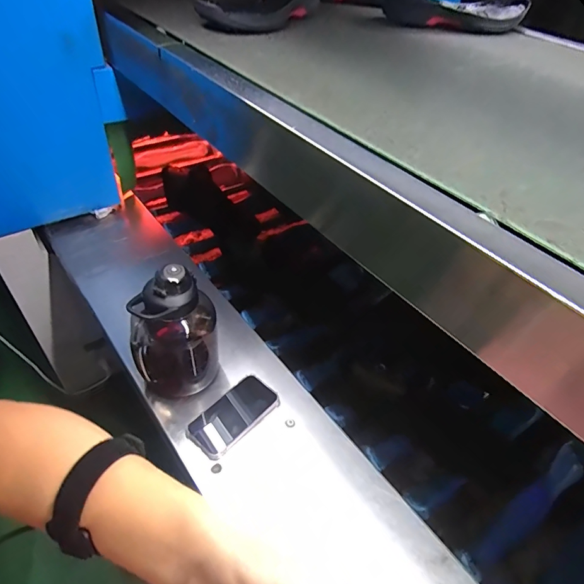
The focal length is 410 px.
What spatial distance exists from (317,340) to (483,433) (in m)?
0.374

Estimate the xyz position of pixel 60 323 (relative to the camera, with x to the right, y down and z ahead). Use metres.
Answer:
(-0.691, 0.097, 1.206)

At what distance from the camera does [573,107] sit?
2.076 feet

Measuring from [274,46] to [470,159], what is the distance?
450 millimetres

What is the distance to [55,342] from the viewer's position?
1.244 m

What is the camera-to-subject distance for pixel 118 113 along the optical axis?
967mm

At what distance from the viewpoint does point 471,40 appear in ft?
2.909

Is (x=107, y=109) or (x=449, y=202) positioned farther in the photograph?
(x=107, y=109)

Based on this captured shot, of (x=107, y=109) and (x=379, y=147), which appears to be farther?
(x=107, y=109)

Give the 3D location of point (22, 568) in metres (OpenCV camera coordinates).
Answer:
(-0.739, 0.759, 1.054)

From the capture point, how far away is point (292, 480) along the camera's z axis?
0.613 metres

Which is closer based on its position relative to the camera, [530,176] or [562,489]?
[530,176]

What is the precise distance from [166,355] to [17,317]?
133.0 centimetres

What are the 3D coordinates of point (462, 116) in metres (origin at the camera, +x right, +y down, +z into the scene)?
(0.231, -0.235, 0.589)

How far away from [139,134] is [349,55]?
53.6 cm

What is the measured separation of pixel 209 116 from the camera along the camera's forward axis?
63.8 cm

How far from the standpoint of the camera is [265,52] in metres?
0.727

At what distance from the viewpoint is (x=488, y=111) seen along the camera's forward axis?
61.1cm

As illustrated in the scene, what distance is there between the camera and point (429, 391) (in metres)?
0.639

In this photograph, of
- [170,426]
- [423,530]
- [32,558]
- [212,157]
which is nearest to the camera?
[423,530]

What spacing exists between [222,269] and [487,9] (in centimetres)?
84.0

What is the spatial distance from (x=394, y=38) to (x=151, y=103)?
20.82 inches

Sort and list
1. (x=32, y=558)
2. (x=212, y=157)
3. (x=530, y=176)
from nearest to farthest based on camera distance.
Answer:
(x=530, y=176) → (x=32, y=558) → (x=212, y=157)
